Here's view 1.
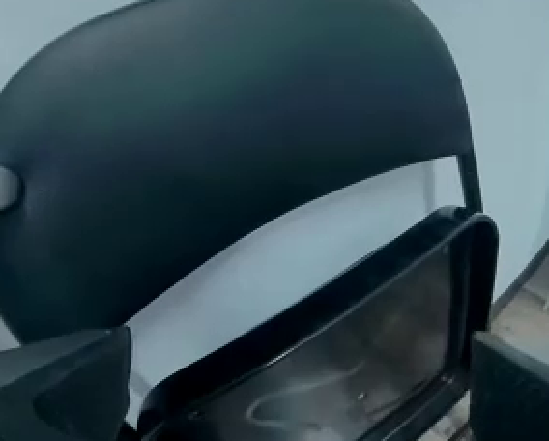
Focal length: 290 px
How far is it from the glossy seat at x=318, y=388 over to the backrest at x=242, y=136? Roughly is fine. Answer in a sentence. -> It's about 258mm.
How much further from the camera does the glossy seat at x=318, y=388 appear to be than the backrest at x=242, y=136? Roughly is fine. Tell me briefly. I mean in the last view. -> Around 92mm, I think.
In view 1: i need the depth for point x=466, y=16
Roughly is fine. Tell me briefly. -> Close to 280mm.
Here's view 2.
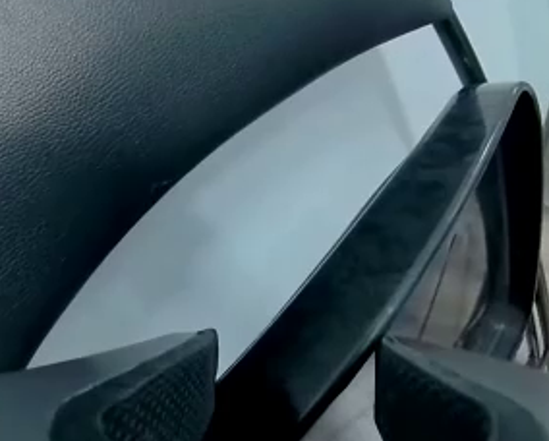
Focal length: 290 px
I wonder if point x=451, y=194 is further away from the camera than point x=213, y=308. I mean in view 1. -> yes
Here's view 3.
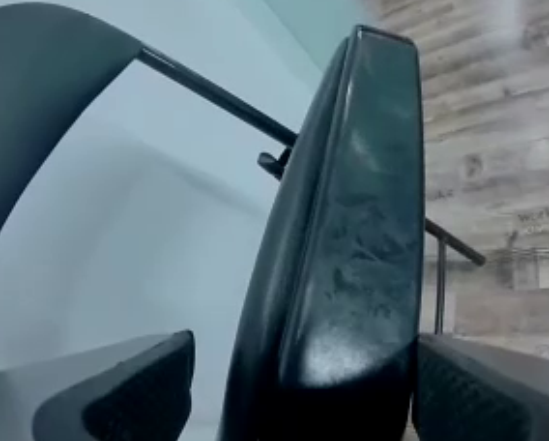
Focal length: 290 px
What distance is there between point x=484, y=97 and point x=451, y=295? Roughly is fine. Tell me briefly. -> Estimated: 647mm.
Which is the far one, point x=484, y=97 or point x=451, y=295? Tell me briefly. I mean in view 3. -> Looks like point x=484, y=97.
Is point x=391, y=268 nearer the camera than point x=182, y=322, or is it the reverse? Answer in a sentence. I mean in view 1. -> Point x=391, y=268 is the nearer one.
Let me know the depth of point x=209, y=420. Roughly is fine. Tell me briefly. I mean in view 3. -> Around 566mm.
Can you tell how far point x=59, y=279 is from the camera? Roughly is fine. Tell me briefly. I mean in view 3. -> Depth: 407mm.
